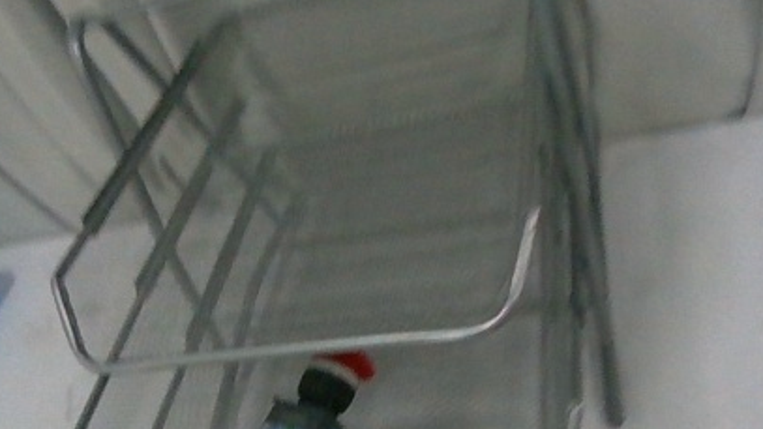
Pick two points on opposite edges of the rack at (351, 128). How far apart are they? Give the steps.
Real size ≈ 32.3 cm
Edges: (58, 267), (605, 288)
Apparent size = √((605 - 58)² + (288 - 267)²) = 547 px
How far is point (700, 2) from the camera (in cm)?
52.3
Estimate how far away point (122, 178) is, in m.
0.469
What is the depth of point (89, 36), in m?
0.554
